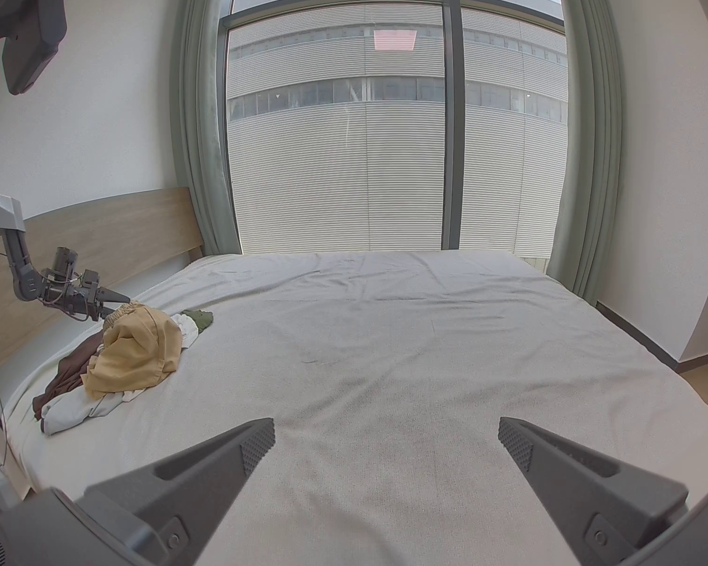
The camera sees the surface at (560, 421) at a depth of 0.27 m.
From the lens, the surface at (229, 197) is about 1.44 m away.
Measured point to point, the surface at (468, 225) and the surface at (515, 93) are 0.88 m apart.
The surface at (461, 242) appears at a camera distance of 1.38 m.
